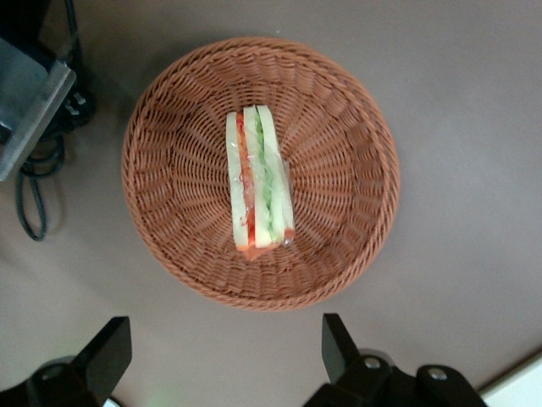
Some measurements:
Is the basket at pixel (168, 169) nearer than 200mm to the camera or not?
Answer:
Nope.
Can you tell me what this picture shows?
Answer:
A round woven basket holding a wrapped sandwich sits on a pale grey surface, with black gripper parts at the bottom edge and a dark device with a cable at the upper left.
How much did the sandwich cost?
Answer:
Can't tell from the photo
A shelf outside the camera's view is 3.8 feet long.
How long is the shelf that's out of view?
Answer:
3.8 feet
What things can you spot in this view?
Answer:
Basket, sandwich, black cable, dark device, gripper parts
